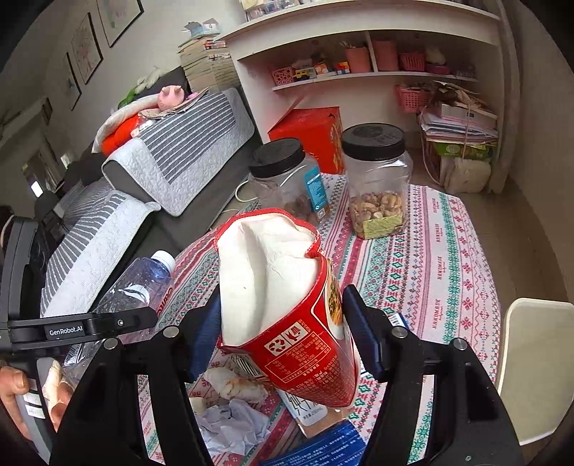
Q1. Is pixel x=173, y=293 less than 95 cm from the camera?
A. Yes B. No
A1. A

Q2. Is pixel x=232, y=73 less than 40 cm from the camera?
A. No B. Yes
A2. A

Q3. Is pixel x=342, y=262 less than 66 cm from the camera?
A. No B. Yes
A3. B

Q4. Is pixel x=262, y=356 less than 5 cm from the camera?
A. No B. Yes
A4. A

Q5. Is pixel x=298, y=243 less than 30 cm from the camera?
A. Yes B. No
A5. A

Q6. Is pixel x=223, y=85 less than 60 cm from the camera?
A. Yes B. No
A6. B

